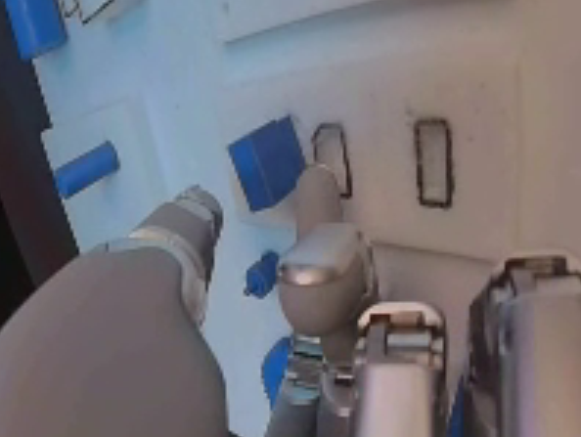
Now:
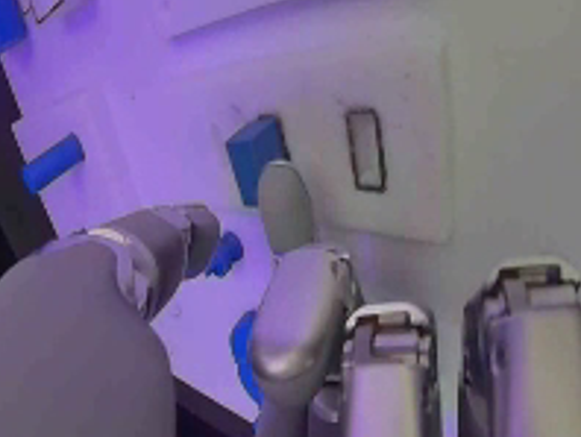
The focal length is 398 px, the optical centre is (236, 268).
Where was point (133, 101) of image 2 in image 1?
[177, 110]
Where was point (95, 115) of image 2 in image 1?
[134, 124]
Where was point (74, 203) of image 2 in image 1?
[103, 214]
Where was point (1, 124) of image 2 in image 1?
[29, 133]
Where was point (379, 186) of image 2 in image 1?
[445, 201]
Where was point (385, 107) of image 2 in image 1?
[457, 118]
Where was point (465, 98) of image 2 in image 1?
[534, 113]
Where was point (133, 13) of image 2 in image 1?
[186, 17]
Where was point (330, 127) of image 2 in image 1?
[396, 138]
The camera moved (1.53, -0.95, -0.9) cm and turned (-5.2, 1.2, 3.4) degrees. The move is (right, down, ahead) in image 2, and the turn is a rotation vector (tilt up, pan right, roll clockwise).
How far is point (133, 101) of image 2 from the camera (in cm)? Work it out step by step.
Same point in image 1: (177, 110)
Lens distortion: too large to triangulate
Estimated depth ≈ 19.2 cm
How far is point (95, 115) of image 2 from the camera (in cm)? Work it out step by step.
Same point in image 1: (134, 124)
Lens distortion: too large to triangulate
Estimated depth ≈ 20.9 cm
